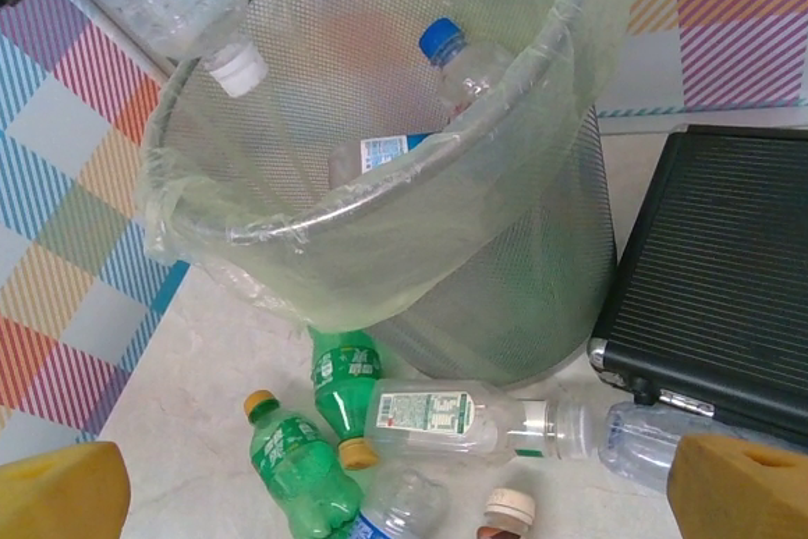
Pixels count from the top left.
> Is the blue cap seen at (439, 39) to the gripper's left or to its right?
Right
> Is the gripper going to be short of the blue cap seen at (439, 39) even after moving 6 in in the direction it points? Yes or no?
Yes
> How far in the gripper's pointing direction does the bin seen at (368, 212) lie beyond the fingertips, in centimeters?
13.8 cm
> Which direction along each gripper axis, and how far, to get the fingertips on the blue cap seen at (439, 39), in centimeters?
3.4 cm right, 4.3 cm up and 36.0 cm forward
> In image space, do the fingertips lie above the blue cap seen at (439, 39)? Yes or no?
No
